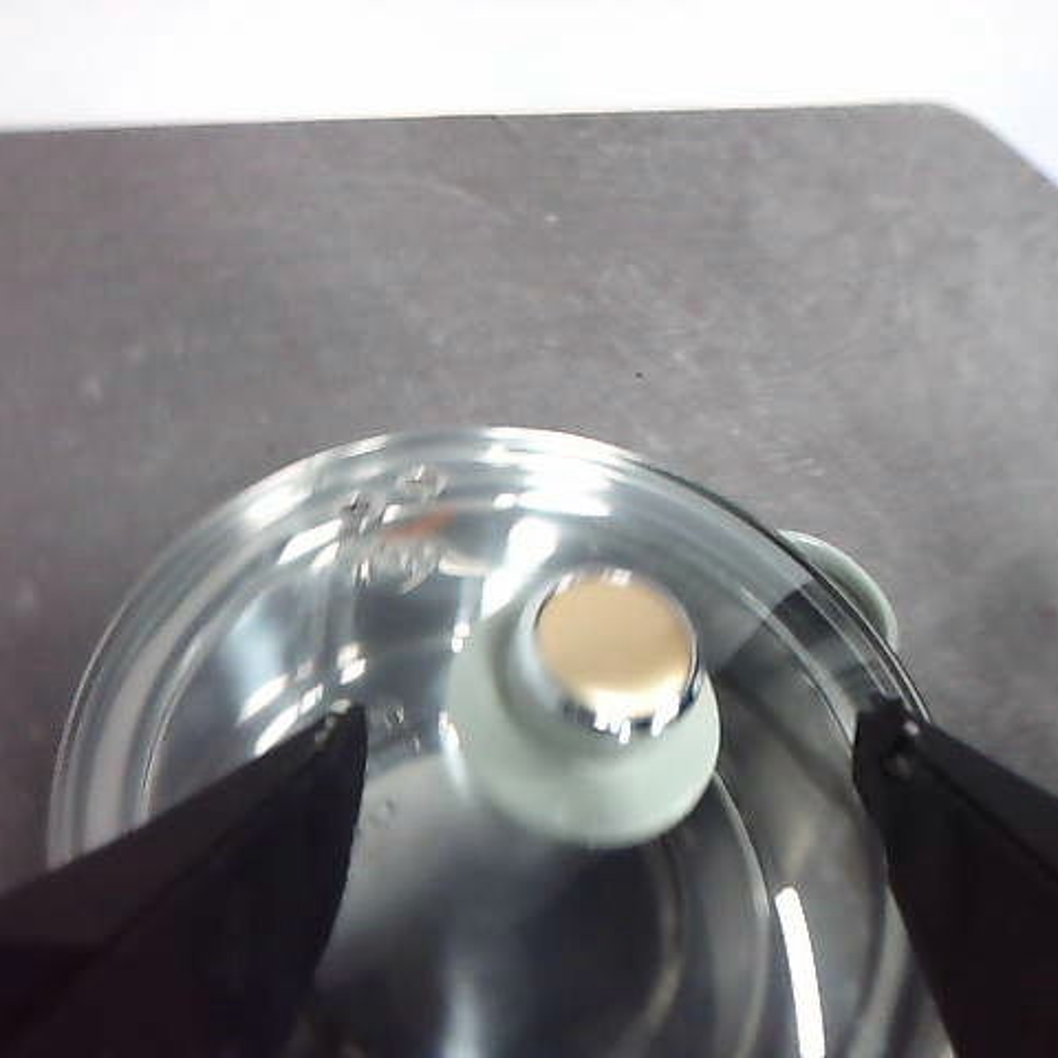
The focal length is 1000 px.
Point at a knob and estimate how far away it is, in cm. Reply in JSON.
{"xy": [589, 706], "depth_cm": 22.4}
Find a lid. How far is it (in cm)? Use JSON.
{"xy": [486, 684], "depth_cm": 24.8}
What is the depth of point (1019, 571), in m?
0.59
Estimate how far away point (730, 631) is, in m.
0.35
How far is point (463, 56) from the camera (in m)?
0.72
